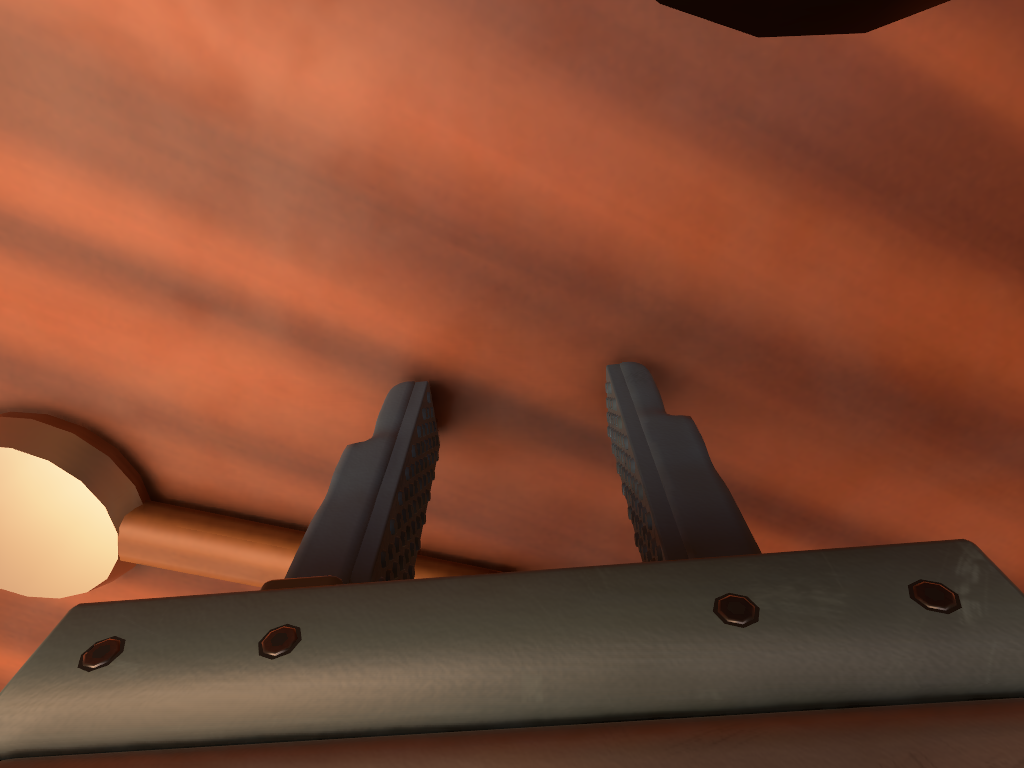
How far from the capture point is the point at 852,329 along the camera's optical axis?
15.8 cm

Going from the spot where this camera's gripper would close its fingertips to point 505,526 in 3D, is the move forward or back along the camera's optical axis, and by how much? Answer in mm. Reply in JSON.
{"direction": "forward", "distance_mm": 23}

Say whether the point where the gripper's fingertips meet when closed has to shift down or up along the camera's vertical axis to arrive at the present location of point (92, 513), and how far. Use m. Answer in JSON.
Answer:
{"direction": "down", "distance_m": 0.029}

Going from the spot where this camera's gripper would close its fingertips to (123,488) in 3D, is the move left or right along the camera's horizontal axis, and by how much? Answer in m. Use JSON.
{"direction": "left", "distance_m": 0.108}

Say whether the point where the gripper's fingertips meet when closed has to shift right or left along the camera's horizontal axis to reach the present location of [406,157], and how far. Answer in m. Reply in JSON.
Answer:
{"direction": "left", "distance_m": 0.026}

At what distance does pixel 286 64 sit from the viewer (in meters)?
0.132

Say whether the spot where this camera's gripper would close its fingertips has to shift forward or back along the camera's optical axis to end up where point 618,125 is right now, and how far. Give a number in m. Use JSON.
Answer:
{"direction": "back", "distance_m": 0.026}

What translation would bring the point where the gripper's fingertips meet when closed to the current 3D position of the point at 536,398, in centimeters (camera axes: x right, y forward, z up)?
(0.4, 0.4, 0.2)

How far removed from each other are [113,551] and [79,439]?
33 millimetres

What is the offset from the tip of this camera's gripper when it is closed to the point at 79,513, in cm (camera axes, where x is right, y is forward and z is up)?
(-11.8, 0.3, -2.9)

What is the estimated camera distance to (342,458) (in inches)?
5.08

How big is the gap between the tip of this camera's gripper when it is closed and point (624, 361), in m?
0.029

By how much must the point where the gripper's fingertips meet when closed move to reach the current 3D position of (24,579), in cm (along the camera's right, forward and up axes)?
(-14.0, 1.4, -5.0)

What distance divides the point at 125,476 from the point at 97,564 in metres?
0.027

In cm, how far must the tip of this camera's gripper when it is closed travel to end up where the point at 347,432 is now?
4.9

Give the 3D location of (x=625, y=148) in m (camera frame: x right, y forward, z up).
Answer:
(0.025, 0.139, 0.052)

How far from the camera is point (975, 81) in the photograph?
13.3cm

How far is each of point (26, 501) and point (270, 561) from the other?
6.4 cm

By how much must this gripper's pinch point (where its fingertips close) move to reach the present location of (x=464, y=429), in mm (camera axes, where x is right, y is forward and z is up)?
(-15, 8, -7)

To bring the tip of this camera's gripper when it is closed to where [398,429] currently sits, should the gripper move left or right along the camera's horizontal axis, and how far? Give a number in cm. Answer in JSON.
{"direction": "left", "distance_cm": 2.7}
